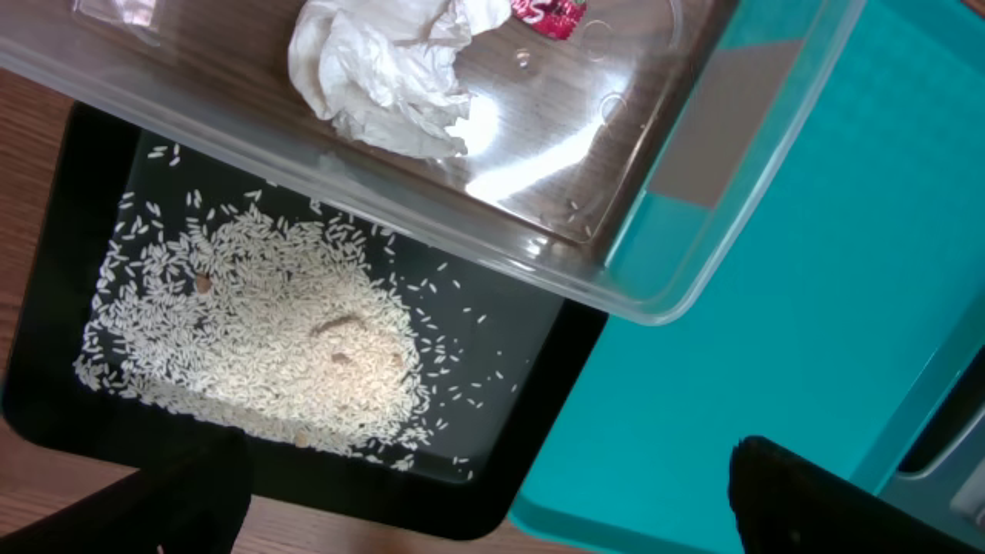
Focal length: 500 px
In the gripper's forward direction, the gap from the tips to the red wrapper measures 22 centimetres.
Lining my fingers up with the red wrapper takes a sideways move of 3 centimetres right.
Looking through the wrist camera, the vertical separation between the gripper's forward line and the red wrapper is 8 centimetres up.
